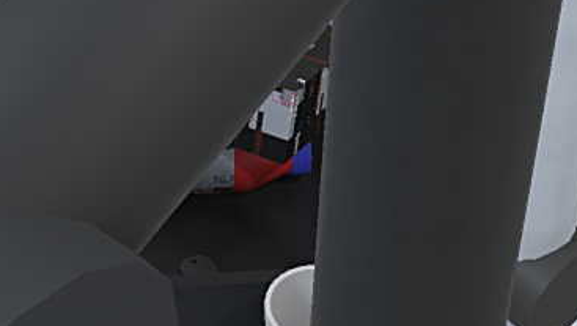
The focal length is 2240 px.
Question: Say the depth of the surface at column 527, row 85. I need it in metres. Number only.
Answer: 0.79

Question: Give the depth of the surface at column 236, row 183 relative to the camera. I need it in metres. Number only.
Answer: 1.56

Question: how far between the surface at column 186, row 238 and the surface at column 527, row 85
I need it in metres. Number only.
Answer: 0.78

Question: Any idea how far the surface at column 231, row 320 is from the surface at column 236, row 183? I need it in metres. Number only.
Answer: 0.14

